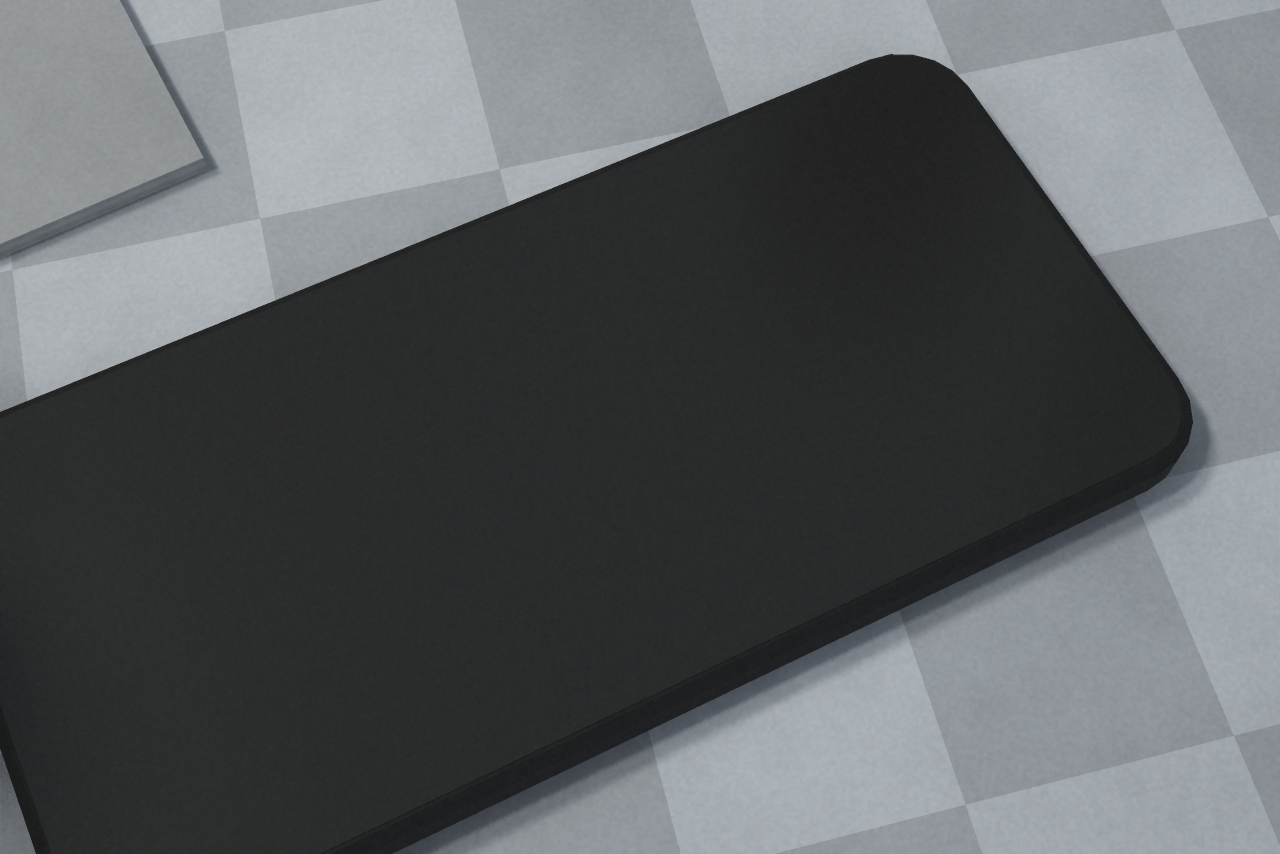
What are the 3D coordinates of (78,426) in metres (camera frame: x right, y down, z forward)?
(-0.075, 0.000, 0.232)

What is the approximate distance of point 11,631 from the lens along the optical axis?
21.9cm

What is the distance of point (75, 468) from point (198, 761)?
4.4cm

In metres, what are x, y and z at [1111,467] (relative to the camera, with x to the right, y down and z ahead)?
(0.062, 0.005, 0.230)

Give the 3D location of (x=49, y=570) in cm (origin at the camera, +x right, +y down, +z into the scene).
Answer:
(-7.5, 1.8, 22.3)

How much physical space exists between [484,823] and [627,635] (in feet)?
0.10

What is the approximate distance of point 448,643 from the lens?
21.9 cm

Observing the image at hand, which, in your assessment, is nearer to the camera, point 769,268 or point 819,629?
point 819,629

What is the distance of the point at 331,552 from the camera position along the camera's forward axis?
0.22 meters

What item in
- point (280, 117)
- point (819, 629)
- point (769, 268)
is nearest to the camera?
point (819, 629)

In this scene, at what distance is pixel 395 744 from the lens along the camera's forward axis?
213 mm

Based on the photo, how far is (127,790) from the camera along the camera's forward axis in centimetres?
21.0

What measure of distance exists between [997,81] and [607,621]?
4.29 inches

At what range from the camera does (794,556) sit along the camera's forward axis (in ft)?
0.74

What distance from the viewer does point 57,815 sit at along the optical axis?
209mm

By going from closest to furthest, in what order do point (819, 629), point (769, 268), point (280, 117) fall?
1. point (819, 629)
2. point (769, 268)
3. point (280, 117)

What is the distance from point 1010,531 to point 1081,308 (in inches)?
1.40

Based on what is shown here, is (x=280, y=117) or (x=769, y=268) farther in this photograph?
(x=280, y=117)

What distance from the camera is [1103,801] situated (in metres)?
0.22

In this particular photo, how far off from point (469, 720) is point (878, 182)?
97 mm

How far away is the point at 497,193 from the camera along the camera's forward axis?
259mm

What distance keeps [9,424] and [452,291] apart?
0.201 ft

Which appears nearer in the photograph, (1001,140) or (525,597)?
(525,597)
